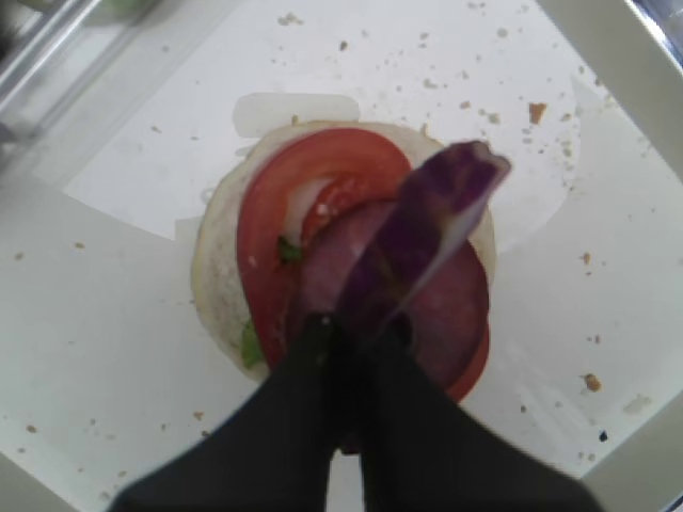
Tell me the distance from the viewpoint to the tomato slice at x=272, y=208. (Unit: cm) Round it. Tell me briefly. I'd estimate 15 cm.
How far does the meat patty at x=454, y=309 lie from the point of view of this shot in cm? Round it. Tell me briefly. Approximately 14 cm.
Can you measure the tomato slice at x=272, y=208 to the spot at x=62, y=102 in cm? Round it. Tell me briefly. That's roughly 7 cm.
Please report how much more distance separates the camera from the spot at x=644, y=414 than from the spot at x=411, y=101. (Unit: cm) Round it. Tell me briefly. The spot at x=644, y=414 sits 3 cm further back.
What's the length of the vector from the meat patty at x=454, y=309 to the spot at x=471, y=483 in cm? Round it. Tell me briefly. Approximately 9 cm.
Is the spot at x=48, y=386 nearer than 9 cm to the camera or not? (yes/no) No
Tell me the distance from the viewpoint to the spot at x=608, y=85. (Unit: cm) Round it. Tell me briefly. Somewhere near 17 cm.
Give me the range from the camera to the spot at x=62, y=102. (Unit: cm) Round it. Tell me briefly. It's about 16 cm away.
